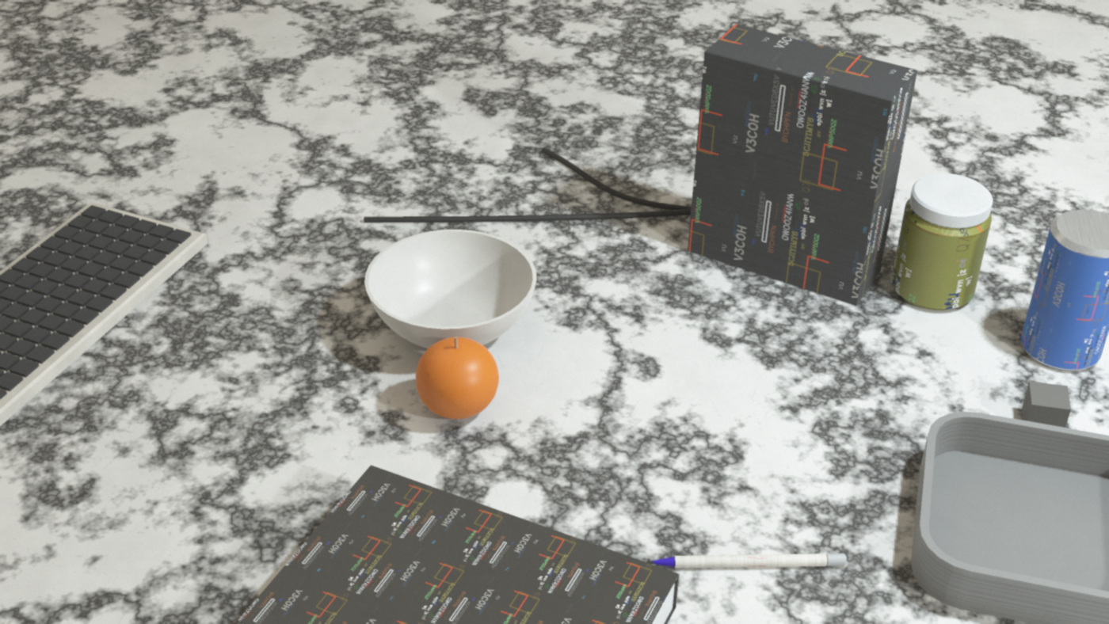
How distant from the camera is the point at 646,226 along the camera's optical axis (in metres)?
1.362

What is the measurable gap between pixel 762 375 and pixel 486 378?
0.776 feet

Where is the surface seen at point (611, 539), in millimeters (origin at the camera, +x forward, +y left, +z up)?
(1034, -41, -164)

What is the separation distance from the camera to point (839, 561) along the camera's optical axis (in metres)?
1.012

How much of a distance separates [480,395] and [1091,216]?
20.20 inches

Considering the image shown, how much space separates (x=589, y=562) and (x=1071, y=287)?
466mm

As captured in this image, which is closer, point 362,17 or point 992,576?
point 992,576

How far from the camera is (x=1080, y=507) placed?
3.487 ft

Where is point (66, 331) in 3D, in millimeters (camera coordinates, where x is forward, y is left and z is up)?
(1192, 405, -16)

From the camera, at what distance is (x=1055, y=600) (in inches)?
37.78

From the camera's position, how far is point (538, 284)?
128.4cm

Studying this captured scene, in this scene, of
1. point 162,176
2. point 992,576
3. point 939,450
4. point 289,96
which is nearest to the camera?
point 992,576

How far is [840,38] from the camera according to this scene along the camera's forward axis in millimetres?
1689

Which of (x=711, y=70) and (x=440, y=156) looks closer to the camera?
(x=711, y=70)

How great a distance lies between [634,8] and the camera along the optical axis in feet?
5.732

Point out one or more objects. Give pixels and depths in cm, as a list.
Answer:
- can [1071,294]: 115.0 cm

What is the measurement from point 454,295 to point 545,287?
0.272 feet

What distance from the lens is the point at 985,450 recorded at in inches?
43.56
